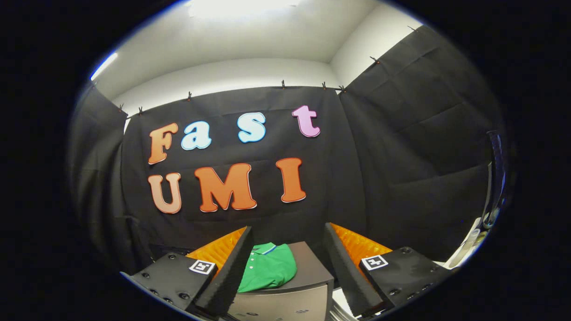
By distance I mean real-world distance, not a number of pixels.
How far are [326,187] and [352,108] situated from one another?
0.867m

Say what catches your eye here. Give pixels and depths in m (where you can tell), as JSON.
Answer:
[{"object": "folded green polo shirt", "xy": [269, 269]}, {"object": "dark box-like stand", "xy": [306, 267], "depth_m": 0.456}]

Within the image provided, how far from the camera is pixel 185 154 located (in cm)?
93.8

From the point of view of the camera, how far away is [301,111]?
47.32 inches

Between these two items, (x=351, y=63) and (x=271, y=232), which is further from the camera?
(x=351, y=63)

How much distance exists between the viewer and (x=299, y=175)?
105.4 cm

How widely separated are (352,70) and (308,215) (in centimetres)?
192.2

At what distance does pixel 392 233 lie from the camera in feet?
2.598

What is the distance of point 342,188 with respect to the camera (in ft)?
3.573

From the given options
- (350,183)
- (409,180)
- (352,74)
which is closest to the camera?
(409,180)

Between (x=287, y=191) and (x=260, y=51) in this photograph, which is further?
(x=260, y=51)

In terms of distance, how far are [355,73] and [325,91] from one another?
59.8cm

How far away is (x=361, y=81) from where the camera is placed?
42.41 inches

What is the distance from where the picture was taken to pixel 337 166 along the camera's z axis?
44.37 inches

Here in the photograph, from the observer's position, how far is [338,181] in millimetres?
1098

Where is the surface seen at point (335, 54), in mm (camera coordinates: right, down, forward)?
(737, -1833, 1582)

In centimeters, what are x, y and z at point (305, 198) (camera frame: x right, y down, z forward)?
(13.7, 30.8, 102.2)

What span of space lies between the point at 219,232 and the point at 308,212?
65.5cm
